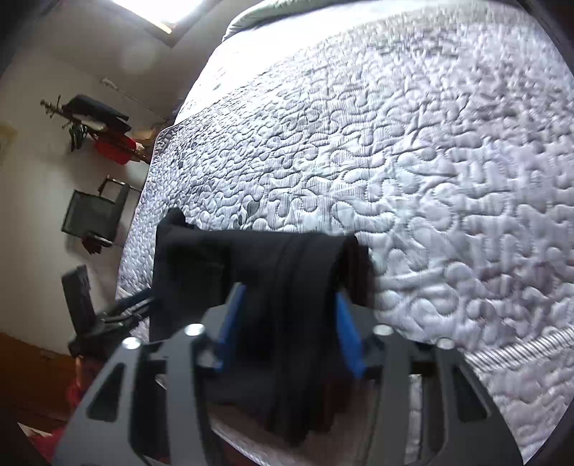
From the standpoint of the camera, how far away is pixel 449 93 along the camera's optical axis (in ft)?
0.496

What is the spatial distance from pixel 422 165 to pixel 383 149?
0.045 metres

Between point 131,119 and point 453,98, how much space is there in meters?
3.036

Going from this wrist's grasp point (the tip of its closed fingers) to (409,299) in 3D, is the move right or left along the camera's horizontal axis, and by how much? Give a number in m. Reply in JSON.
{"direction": "right", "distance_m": 0.092}

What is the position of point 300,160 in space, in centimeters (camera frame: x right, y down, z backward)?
(1.4, -9.0, -25.1)

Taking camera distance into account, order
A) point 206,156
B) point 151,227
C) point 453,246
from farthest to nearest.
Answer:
point 151,227 > point 206,156 > point 453,246

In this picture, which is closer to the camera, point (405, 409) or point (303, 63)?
point (405, 409)

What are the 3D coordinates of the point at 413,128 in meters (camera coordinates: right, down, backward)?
(0.122, -0.106, -0.173)

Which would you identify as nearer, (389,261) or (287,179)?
(389,261)

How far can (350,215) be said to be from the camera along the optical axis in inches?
7.61

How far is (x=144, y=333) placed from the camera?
14.18 inches

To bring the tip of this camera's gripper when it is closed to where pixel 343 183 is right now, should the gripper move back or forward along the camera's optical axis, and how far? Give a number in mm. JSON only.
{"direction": "forward", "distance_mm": 76}

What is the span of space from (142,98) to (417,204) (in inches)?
119.74

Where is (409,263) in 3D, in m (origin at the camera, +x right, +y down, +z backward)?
(0.094, 0.021, -0.152)

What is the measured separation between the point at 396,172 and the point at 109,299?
2.628 metres

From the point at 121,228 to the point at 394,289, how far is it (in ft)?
8.451

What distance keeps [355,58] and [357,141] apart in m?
0.199

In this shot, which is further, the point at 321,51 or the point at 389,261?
the point at 321,51

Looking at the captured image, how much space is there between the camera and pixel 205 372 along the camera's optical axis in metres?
0.061

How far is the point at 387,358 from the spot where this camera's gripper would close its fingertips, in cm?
7.7

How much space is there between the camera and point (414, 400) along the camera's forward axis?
0.110 m

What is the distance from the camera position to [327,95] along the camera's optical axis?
26.1cm

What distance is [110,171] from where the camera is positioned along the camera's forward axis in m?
1.755

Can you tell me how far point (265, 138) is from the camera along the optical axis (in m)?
0.310

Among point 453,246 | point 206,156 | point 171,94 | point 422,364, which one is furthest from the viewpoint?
point 171,94

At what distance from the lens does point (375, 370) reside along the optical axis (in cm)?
6.1

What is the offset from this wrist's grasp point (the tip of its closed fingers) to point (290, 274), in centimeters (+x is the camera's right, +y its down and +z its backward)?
(0.0, -1.2, -1.1)
